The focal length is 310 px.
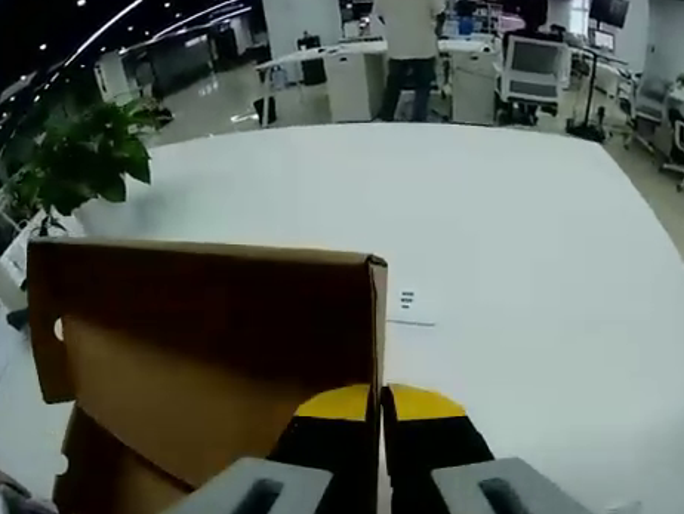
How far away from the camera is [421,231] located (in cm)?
44.6

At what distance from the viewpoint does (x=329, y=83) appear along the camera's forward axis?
8.710ft

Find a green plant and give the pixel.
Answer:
(80, 166)

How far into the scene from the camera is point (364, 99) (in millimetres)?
2642

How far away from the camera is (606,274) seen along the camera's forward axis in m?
0.320

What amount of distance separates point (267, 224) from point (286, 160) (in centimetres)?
25.1

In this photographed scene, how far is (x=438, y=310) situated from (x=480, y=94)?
2.652 meters

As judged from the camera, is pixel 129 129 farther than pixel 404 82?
No

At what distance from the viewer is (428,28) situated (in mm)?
1754

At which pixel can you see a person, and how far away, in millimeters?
(406, 30), 1770 millimeters

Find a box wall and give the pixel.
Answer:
[213, 329]

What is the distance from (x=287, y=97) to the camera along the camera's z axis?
12.563ft

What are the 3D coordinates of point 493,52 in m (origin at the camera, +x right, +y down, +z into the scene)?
(1.233, -1.712, 1.964)

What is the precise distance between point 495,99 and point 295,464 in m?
2.907

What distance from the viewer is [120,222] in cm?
65.0

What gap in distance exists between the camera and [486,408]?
0.250m

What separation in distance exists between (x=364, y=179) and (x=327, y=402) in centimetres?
52.2

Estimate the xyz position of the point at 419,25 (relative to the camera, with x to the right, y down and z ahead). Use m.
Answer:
(0.518, -1.653, 1.730)

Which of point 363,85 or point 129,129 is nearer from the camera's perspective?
point 129,129

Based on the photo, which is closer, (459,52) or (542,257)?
(542,257)

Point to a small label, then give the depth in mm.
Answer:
[413, 302], 358 mm

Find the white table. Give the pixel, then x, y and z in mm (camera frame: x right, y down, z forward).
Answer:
(524, 268), at (240, 18, 361)
